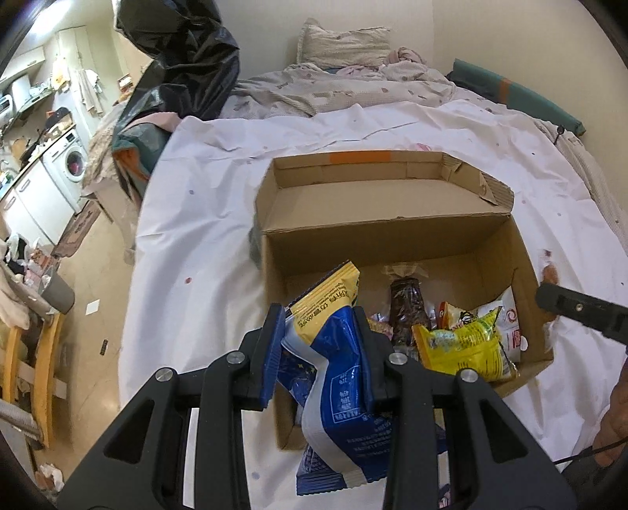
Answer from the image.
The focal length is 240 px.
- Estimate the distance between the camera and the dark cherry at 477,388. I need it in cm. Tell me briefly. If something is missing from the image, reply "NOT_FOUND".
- NOT_FOUND
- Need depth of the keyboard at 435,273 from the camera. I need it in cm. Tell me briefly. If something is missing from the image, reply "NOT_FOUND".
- NOT_FOUND
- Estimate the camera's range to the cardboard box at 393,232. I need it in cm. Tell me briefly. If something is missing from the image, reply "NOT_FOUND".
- The cardboard box at 393,232 sits 22.7 cm from the camera.
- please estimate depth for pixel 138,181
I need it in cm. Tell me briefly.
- Measured from the camera, pixel 138,181 is 38.7 cm away.
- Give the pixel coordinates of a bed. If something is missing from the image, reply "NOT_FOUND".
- 204,204
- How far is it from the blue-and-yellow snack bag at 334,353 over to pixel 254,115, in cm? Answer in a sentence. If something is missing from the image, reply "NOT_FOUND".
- Measured point to point, the blue-and-yellow snack bag at 334,353 and pixel 254,115 are 81.2 cm apart.
